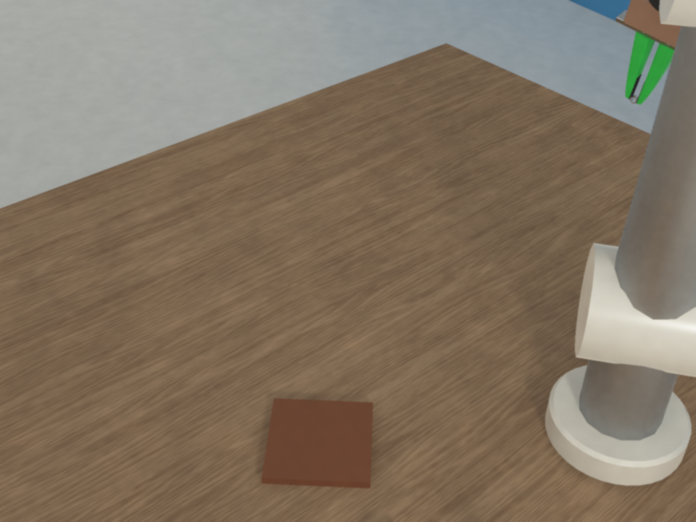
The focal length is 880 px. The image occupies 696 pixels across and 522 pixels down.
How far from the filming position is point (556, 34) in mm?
3708

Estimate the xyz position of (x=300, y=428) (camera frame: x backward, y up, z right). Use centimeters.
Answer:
(-89.4, -17.0, -4.8)

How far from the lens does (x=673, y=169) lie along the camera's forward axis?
25.53 inches

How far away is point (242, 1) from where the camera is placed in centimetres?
395.4

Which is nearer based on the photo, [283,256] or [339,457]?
[339,457]

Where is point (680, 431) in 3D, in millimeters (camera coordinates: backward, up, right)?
(-863, -167, 326)

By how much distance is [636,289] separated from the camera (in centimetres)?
74.2

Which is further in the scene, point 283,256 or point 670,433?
point 283,256

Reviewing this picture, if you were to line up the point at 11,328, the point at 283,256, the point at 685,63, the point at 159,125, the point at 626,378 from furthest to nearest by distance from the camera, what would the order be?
1. the point at 159,125
2. the point at 283,256
3. the point at 11,328
4. the point at 626,378
5. the point at 685,63

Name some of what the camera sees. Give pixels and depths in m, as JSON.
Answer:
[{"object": "tile", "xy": [319, 444], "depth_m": 0.878}]

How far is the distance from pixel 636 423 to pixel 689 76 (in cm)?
37.1

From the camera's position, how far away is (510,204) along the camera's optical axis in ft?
4.067

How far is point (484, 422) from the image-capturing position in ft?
3.002

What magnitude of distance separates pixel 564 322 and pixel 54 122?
2443 millimetres

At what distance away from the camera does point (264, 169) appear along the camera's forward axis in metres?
1.307

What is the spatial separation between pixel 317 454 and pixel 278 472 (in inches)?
1.72

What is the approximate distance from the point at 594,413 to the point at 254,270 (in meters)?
0.462

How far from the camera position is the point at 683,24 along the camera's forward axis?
0.569 m
